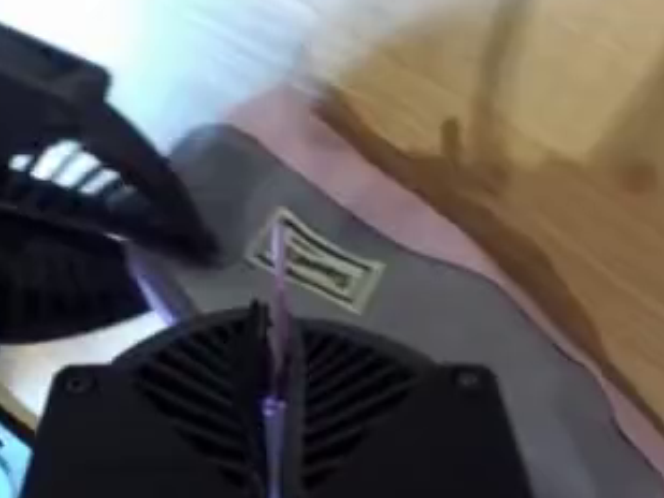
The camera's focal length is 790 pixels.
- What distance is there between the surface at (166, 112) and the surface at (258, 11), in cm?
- 5.9 centimeters
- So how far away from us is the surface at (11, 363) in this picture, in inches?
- 16.2 inches
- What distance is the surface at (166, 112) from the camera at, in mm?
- 313 millimeters
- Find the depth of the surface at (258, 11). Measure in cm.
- 28.3 centimeters
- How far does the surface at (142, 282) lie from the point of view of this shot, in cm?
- 21.9 centimeters
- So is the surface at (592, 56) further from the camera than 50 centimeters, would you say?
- No
